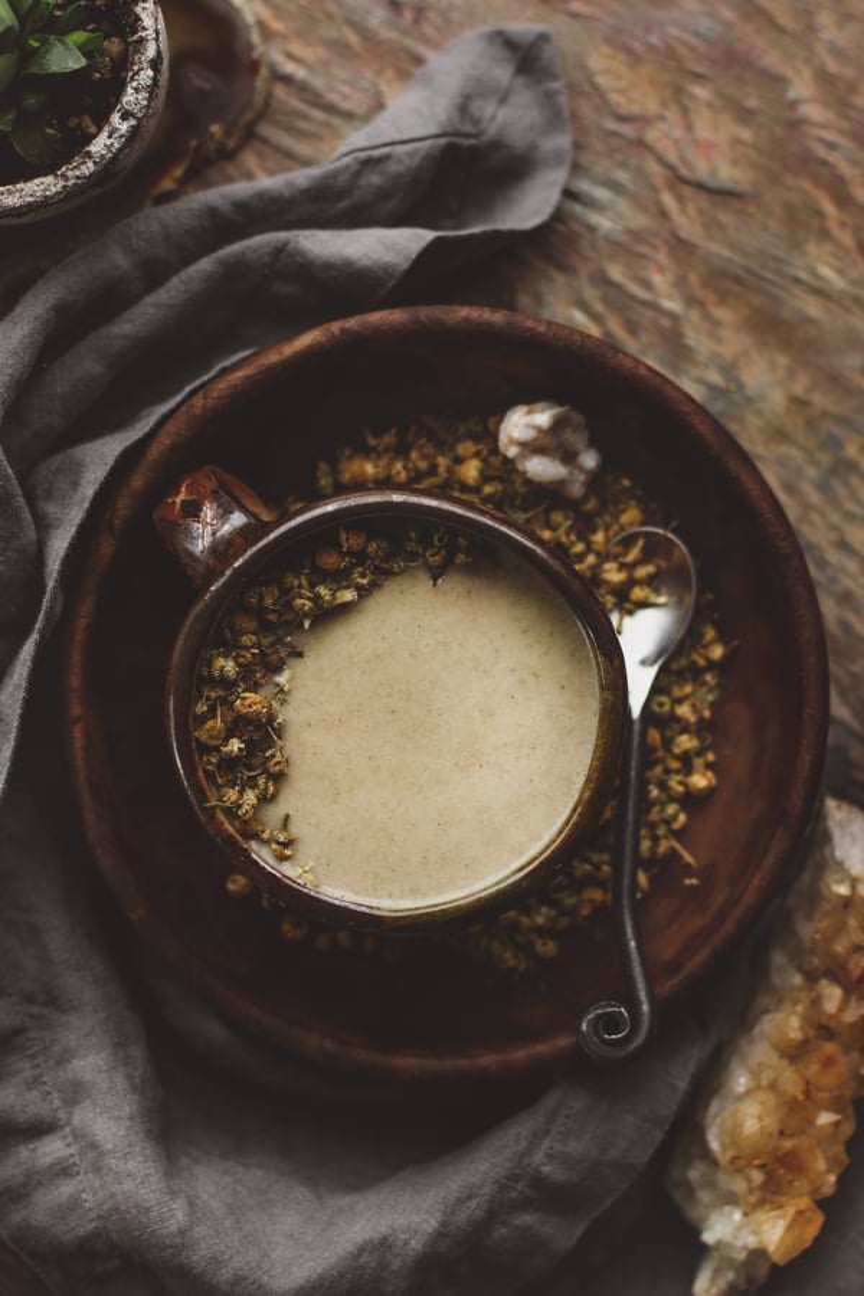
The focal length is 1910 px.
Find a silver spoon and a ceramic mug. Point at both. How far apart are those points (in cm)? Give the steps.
Silver spoon: at (644, 666), depth ≈ 47.6 cm
Ceramic mug: at (388, 704), depth ≈ 45.0 cm
Offset across the image ≈ 6.4 cm
Depth offset = 47.6 − 45.0 = 2.6 cm
Distance = √(offset across the image² + depth offset²) = √(6.4² + 2.6²) = 6.9 cm
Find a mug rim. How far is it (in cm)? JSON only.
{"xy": [434, 514], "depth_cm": 44.4}
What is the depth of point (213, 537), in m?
0.450
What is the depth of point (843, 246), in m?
0.511
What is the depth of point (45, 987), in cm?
48.3
